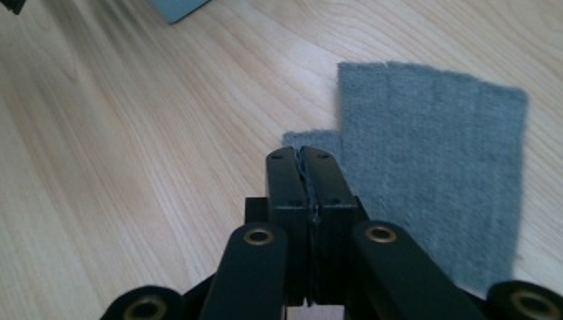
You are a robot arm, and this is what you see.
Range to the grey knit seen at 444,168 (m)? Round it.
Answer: 0.17 m
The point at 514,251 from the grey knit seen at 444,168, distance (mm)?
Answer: 45 mm
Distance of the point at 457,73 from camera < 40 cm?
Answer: yes
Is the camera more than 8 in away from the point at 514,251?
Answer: no
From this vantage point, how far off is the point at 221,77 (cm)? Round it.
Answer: 20 cm
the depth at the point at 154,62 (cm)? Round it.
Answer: 21 cm
